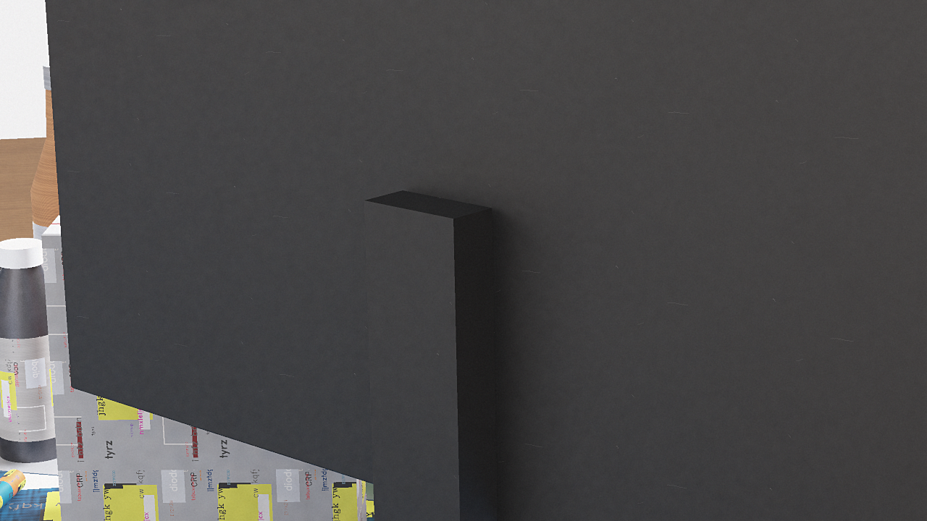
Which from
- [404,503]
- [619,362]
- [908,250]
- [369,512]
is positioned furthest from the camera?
[369,512]

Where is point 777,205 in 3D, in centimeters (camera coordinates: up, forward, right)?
(2.2, 90.6, 12.4)

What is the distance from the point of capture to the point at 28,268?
4.921ft

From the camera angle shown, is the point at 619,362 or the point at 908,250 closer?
the point at 908,250

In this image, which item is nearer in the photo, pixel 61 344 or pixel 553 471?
pixel 553 471

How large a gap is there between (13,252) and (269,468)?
284 millimetres

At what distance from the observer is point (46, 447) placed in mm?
1523

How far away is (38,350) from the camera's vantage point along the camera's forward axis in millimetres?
1505

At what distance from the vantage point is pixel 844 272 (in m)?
0.890

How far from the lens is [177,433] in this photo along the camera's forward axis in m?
1.311

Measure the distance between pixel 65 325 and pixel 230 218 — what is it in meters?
0.203

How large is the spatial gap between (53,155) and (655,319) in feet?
2.654

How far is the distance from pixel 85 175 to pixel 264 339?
0.495ft

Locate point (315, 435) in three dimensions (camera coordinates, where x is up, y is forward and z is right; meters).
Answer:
(-0.086, 1.126, -0.073)

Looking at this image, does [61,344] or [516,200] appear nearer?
[516,200]

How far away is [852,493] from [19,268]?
74.1 cm

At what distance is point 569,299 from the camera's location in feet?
3.254

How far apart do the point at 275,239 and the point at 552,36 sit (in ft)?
0.705

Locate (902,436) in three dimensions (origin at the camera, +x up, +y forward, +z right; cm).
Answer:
(-6.8, 88.7, 17.0)

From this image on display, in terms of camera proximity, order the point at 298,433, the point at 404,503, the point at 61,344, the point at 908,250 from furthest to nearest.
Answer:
the point at 61,344 > the point at 298,433 > the point at 404,503 > the point at 908,250

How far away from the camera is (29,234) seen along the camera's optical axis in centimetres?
502.5

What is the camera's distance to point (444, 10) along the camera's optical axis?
1.008m

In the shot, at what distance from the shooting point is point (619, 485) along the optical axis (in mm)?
994
